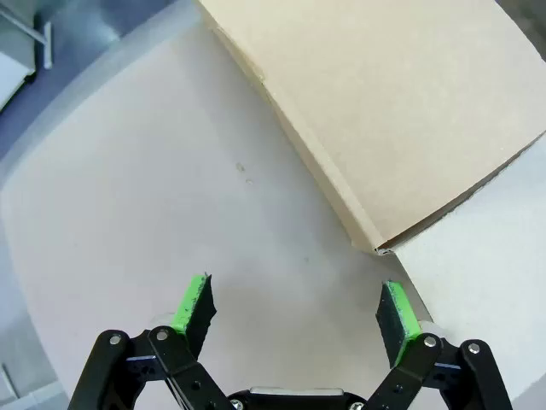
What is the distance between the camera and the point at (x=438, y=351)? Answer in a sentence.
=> From the lens, the point at (x=438, y=351) is about 8.6 centimetres away.
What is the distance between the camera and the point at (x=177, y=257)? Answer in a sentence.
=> From the lens, the point at (x=177, y=257) is about 21.7 centimetres away.
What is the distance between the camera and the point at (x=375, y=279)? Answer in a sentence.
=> From the lens, the point at (x=375, y=279) is about 20.4 centimetres away.
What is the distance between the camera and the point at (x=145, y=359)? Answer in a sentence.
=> From the lens, the point at (x=145, y=359) is about 8.8 centimetres away.
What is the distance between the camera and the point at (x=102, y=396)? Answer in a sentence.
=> From the lens, the point at (x=102, y=396) is about 6.6 centimetres away.
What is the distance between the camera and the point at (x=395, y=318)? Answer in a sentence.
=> From the lens, the point at (x=395, y=318) is about 11.2 centimetres away.
